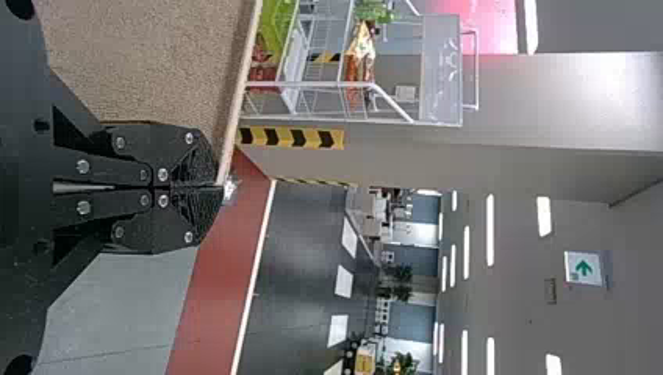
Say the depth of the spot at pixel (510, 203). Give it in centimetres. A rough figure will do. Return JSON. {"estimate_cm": 505}
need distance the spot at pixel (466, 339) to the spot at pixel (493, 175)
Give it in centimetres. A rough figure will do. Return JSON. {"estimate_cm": 615}
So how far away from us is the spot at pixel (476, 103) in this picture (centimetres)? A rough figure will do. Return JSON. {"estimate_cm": 185}
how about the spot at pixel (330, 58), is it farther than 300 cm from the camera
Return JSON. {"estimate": false}
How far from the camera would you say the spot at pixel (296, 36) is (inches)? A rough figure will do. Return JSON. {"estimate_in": 75}
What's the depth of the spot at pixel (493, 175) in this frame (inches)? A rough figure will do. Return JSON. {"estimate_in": 92}
